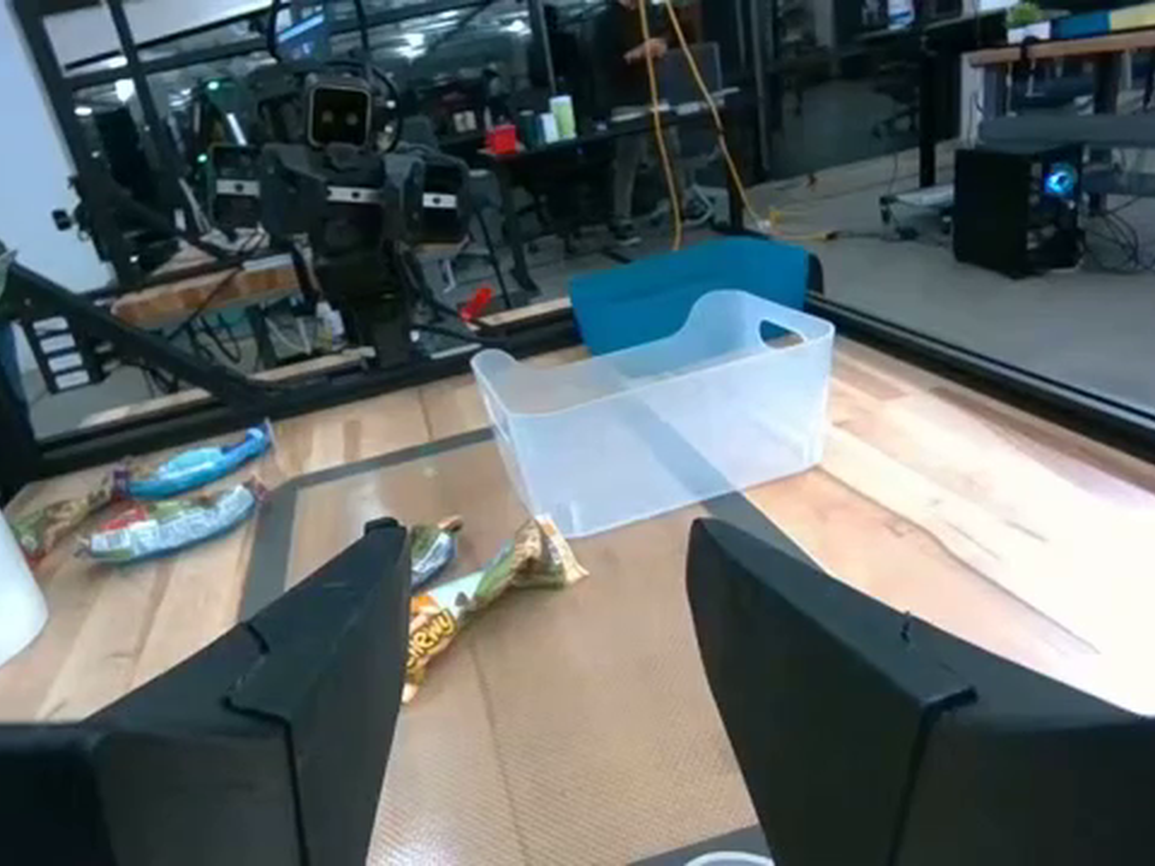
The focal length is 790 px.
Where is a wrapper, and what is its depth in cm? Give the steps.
Pixel: (172, 525)
Endpoints: (83, 545), (257, 505)
Apparent span = sqrt((257 - 83)^2 + (545 - 505)^2) = 179 px
Actual span ≈ 11.3 cm
Depth = focal length * actual span / apparent span = 790 * 11.3 / 179 = 49.9 cm
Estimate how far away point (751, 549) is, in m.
0.094
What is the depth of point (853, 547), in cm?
38.6
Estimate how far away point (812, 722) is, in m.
0.075
